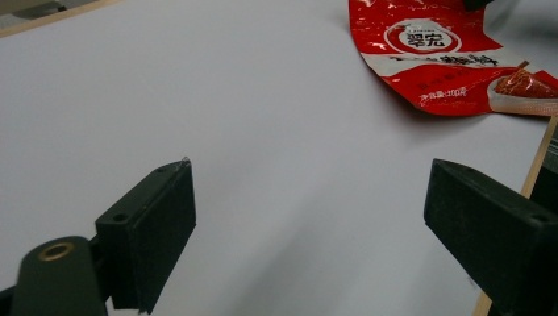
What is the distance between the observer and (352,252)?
163mm

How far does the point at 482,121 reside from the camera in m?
0.235

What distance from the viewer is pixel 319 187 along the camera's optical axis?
19.2 centimetres

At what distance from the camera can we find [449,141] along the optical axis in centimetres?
22.0

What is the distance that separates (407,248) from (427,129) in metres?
0.109

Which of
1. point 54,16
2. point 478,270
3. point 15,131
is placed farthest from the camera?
point 54,16

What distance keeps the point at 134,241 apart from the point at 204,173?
13.9cm

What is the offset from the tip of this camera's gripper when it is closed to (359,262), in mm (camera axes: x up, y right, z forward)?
(-51, 35, 46)

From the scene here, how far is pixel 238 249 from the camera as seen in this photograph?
6.47 inches

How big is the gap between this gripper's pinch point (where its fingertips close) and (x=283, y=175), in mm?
86

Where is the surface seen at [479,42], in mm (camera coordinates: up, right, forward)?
(129, 223, 316)

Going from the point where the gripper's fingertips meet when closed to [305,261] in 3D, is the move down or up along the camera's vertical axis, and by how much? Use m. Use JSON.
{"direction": "down", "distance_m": 0.050}

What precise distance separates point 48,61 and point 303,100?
0.894ft

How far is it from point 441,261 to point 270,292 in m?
0.097

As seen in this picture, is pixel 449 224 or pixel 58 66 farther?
pixel 58 66

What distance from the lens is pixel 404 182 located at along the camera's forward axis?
19.5cm

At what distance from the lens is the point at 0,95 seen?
0.848 feet

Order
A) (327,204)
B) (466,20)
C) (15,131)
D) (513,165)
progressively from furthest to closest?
(466,20), (15,131), (513,165), (327,204)

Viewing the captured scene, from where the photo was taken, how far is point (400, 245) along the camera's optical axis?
0.544 feet

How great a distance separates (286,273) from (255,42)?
0.841 ft

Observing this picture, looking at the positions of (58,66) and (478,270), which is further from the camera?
(58,66)

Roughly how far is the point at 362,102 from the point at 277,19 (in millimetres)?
185

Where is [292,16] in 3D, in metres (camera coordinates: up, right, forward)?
(0.183, 0.017, 0.368)

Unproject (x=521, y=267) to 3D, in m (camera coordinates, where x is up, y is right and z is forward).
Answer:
(-0.025, 0.055, 0.064)

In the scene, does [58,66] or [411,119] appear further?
[58,66]

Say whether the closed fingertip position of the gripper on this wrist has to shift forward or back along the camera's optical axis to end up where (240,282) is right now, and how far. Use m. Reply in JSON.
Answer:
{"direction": "forward", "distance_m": 0.039}

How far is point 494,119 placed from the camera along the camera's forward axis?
0.238 meters
